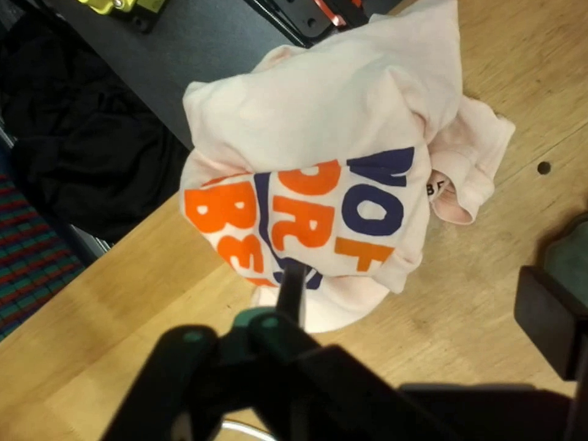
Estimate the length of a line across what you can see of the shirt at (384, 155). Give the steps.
Actual size ≈ 20.7 cm
Edges: (200, 233), (493, 110)
Apparent size = √((493 − 200)² + (233 − 110)²) = 318 px
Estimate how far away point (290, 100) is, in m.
0.239
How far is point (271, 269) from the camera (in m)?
0.251
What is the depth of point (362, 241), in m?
0.245
